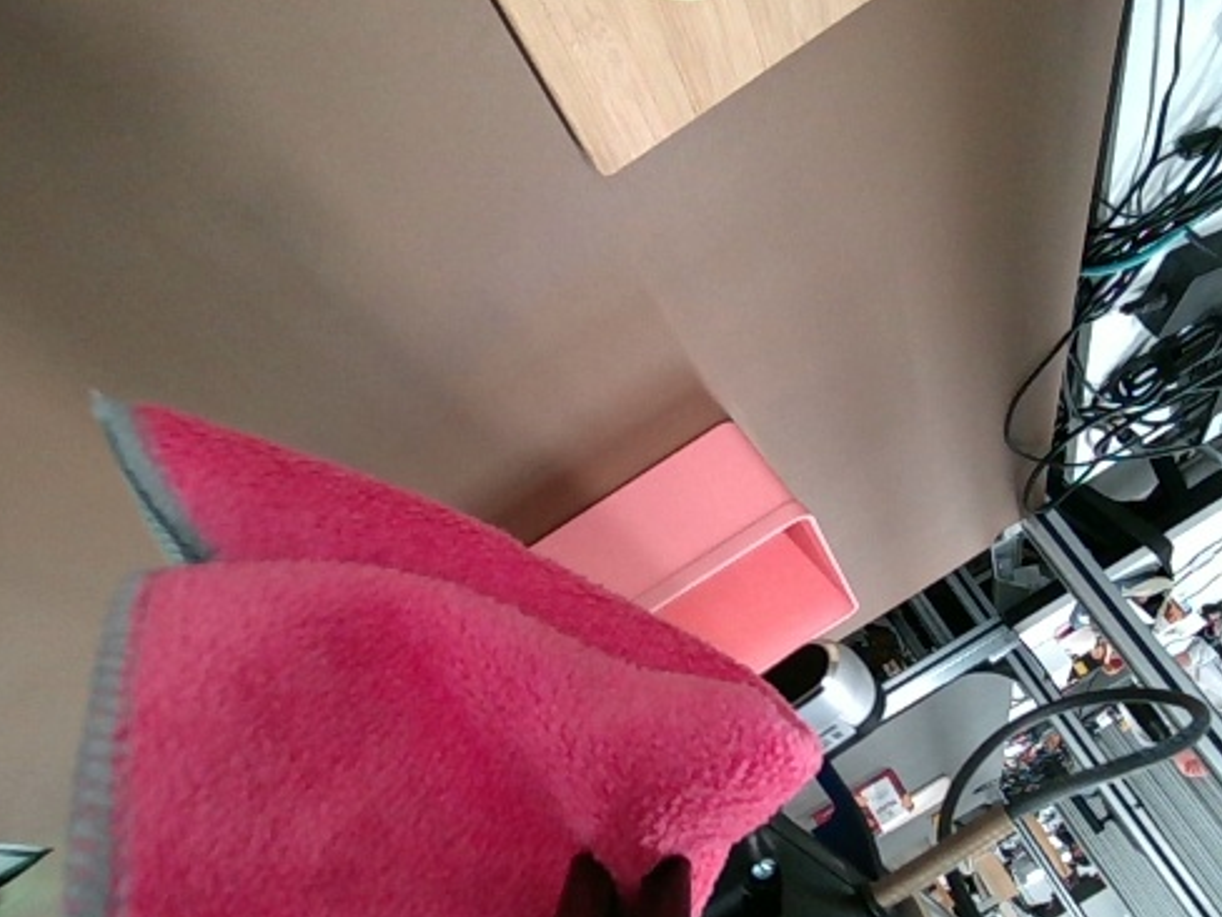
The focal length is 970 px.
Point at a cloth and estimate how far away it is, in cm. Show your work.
Position in the image: (371, 720)
Edges: (85, 743), (778, 806)
Apparent size = sqrt((778 - 85)**2 + (806 - 743)**2) = 696 px
Real size ~ 11.1 cm
Depth = focal length * real size / apparent size = 970 * 11.1 / 696 = 15.5 cm
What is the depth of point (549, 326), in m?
0.544
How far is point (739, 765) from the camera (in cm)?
15.8
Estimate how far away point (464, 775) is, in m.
0.163
